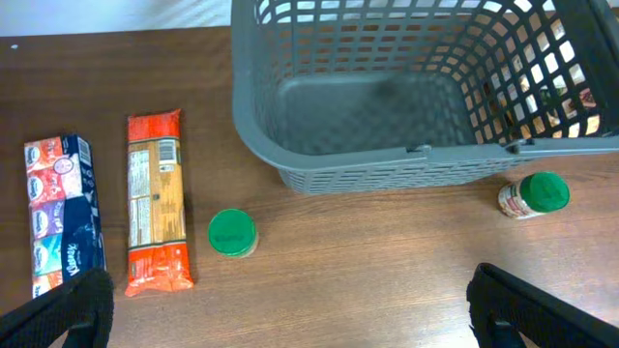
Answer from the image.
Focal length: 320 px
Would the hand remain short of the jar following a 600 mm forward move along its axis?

No

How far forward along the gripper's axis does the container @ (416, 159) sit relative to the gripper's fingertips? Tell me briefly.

Looks like 188 mm.

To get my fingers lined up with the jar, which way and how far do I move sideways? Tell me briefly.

109 mm to the left, more or less.

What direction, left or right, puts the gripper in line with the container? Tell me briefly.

For the container, it's right.

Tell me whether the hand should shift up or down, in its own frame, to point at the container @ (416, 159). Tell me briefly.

You'd move down.

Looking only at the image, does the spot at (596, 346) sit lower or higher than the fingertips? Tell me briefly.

In the image, the spot at (596, 346) appears lower than the fingertips.

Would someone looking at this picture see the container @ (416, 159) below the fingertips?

No.

